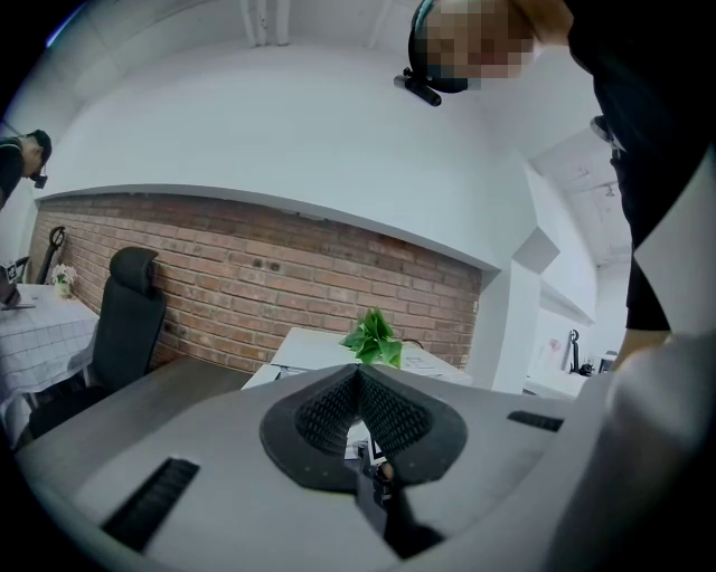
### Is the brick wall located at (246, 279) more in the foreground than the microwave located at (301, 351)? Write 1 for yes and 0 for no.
0

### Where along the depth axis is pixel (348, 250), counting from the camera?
678mm

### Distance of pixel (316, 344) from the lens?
397mm

